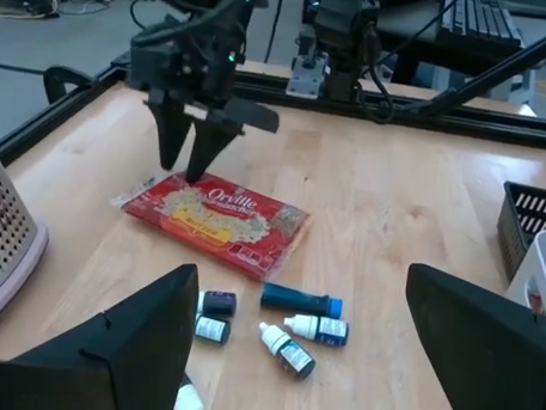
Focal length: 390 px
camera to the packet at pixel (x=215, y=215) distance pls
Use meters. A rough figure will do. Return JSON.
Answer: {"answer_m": 0.38}
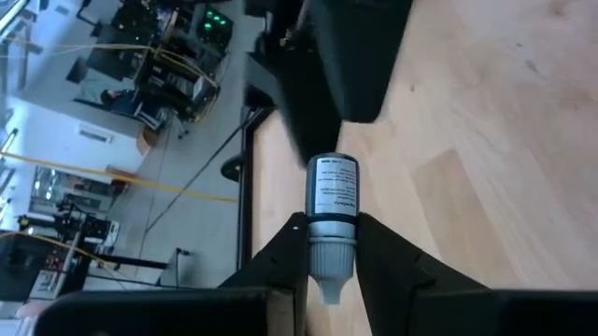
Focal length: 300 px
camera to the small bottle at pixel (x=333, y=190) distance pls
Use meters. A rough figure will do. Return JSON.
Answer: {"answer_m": 0.10}
